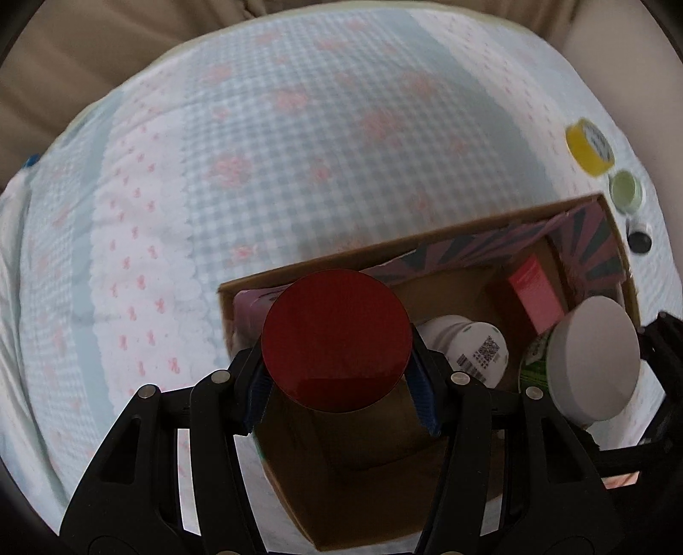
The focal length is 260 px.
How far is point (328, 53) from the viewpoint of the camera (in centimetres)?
28.9

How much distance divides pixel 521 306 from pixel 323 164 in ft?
0.71

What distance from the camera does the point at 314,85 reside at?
0.880 feet

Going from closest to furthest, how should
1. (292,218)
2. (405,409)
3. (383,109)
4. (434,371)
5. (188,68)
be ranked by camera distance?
(434,371)
(405,409)
(292,218)
(383,109)
(188,68)

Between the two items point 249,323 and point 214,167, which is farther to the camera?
point 214,167

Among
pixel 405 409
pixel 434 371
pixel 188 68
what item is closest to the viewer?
pixel 434 371

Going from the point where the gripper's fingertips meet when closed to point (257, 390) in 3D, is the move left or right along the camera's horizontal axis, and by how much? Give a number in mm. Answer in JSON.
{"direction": "left", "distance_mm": 29}

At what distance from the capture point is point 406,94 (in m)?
0.26

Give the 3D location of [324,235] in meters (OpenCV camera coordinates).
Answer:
(-0.014, -0.027, 0.220)

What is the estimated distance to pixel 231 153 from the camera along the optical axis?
24.4 centimetres

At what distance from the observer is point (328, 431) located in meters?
0.18

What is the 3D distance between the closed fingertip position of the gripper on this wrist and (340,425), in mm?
102

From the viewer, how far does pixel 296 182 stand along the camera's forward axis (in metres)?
0.23

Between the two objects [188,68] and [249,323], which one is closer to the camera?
[249,323]

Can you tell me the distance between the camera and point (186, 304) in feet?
0.68

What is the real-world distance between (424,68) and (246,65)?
0.26 m

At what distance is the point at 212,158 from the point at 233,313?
0.21m

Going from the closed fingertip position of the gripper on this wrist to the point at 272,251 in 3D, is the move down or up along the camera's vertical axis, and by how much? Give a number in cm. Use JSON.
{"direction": "up", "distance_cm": 4.8}

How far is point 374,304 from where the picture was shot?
0.306 feet

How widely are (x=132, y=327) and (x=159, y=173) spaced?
0.586 feet

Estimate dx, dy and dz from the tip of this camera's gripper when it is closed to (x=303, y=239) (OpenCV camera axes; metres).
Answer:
(-0.031, -0.058, 0.089)

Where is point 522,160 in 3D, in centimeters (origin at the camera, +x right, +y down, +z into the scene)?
(21.9, -12.8, 24.1)

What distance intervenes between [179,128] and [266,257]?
0.23 metres

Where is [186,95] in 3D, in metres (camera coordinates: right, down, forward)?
(-0.229, -0.256, 0.278)

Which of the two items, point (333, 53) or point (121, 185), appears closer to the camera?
point (121, 185)

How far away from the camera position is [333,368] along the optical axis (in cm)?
8.6
